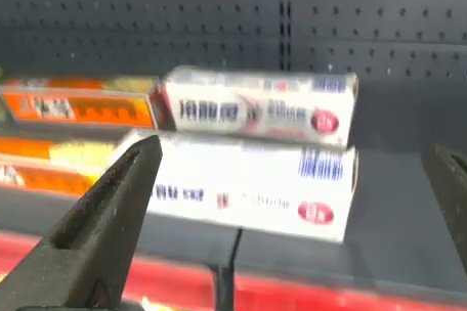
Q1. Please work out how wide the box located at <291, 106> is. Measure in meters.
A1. 0.065 meters.

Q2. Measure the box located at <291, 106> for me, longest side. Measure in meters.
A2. 0.198 meters.

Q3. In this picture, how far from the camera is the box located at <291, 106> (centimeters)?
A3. 33.7 centimeters.

